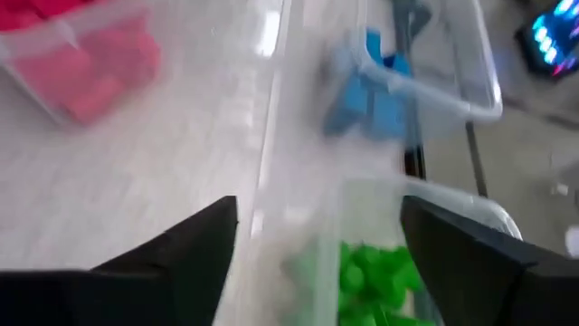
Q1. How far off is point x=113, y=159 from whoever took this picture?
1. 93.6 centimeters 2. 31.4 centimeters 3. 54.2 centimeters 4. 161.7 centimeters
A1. 2

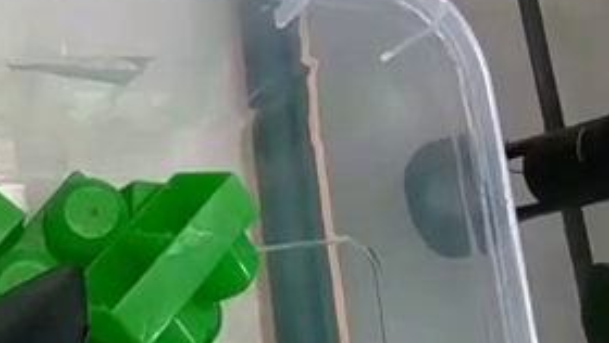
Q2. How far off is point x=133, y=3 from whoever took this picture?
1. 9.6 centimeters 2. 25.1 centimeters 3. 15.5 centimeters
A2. 3

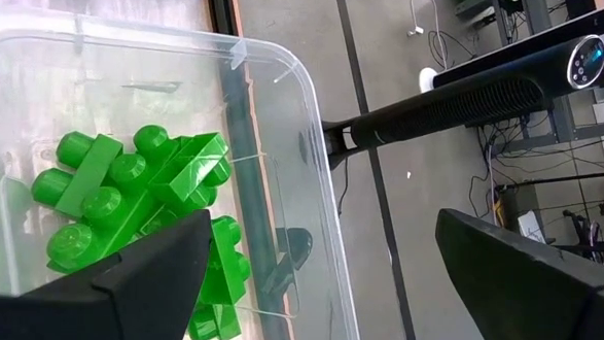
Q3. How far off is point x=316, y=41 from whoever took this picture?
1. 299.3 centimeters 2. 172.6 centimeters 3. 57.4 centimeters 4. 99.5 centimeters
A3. 2

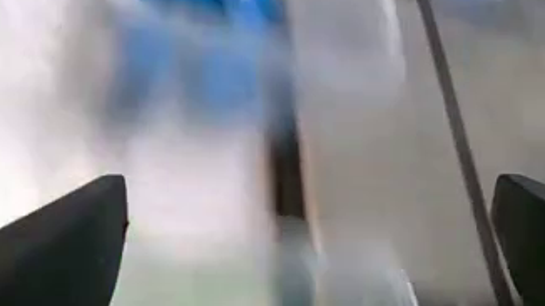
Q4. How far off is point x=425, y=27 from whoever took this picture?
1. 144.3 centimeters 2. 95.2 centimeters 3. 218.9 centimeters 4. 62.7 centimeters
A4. 3

